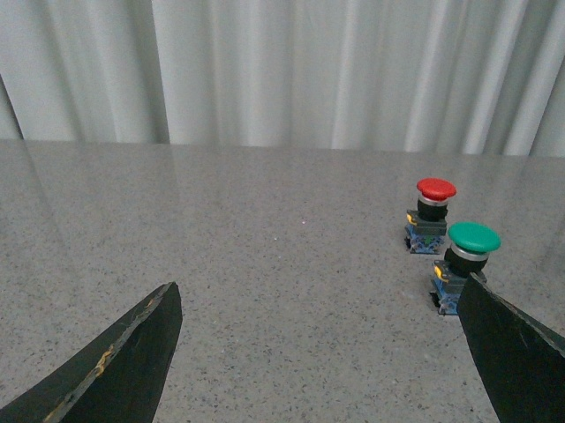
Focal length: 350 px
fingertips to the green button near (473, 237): 21.8 cm
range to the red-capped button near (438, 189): 34.7 cm
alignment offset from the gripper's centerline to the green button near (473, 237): right by 13.8 cm, down by 8.2 cm
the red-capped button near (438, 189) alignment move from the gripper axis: right by 14.4 cm, down by 8.4 cm
